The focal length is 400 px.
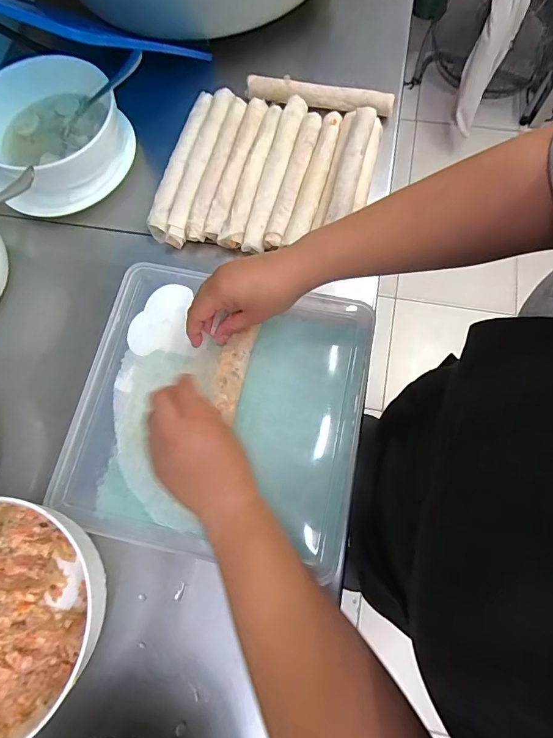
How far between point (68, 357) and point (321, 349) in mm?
345

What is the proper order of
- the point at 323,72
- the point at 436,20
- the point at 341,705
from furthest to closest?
the point at 436,20 > the point at 323,72 > the point at 341,705

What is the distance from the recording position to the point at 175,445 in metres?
0.33

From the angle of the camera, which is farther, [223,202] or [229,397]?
[223,202]

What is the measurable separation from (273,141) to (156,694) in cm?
60.8

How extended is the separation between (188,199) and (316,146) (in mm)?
177

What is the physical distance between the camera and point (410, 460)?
1.003 feet

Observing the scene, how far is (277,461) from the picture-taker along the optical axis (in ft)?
1.37

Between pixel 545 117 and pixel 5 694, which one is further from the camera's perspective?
pixel 545 117

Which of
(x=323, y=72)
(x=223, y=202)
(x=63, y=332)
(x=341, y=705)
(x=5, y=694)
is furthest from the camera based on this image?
(x=323, y=72)

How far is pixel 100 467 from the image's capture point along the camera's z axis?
1.387ft

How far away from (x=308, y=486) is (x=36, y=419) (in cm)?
34.4

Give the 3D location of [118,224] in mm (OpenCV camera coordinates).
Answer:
(-202, -184, 516)

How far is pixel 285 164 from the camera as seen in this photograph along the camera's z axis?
495 mm

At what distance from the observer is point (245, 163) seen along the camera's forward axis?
0.50 m

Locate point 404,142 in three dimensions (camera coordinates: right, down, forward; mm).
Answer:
(496, -871, 1531)

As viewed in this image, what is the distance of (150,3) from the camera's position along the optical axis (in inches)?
20.92

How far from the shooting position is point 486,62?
1.31 metres

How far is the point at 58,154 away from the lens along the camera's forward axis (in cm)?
50.2

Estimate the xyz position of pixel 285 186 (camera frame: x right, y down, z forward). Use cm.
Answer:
(1.1, -22.2, 48.7)

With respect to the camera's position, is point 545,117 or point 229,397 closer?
point 229,397

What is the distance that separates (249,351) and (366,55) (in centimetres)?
51.8

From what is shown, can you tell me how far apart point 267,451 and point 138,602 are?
186 mm
